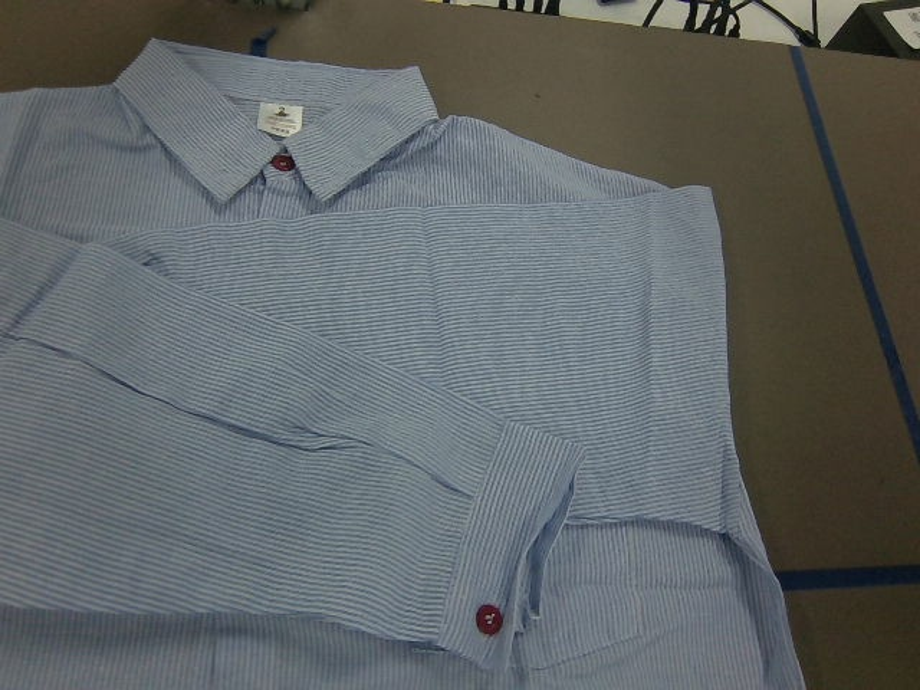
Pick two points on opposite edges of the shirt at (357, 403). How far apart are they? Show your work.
Real span ≈ 36.6 cm
Opposite edges: (17, 403), (728, 403)
Apparent span = 728 − 17 = 711 px
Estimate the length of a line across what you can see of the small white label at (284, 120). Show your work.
Real span ≈ 2.5 cm
Opposite edges: (259, 117), (301, 122)
Apparent span = √((301 − 259)² + (122 − 117)²) = 42 px
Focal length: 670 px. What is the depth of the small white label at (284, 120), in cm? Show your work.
Depth = focal length × real span / apparent span = 670 × 2.5 / 42 = 39.9 cm
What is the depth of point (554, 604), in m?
0.32
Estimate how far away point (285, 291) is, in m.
0.37
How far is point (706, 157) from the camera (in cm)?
46.3
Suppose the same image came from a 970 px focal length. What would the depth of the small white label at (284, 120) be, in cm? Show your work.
Depth = focal length × real span / apparent span = 970 × 2.5 / 42 = 57.7 cm
